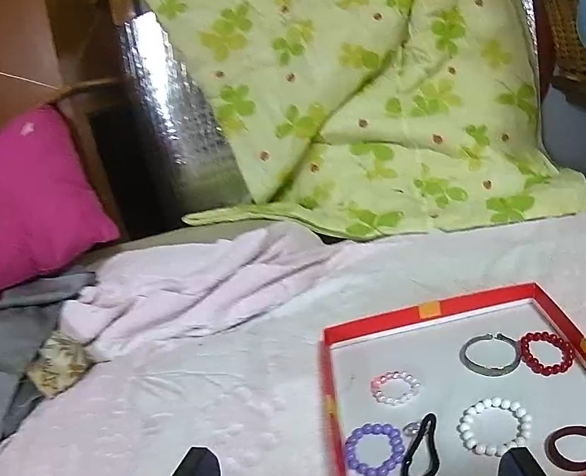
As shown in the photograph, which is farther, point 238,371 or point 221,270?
point 221,270

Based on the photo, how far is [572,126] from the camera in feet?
3.212

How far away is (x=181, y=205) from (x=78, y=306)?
507mm

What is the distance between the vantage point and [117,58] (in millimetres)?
1022

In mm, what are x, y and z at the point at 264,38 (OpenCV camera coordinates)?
(-77, -463, 924)

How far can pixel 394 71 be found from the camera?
3.062 ft

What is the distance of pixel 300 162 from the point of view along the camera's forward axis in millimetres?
998

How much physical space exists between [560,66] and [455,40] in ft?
0.802

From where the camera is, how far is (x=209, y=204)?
114.2 centimetres

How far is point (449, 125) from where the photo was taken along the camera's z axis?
2.850 feet

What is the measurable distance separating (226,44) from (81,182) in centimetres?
44.1

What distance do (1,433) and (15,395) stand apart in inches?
2.55

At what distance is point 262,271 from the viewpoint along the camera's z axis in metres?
0.653

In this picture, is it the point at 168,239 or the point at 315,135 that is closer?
the point at 168,239

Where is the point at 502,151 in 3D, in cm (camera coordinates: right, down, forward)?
(44.8, -21.1, 86.9)

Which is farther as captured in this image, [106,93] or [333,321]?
[106,93]

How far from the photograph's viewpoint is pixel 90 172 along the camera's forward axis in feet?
2.947
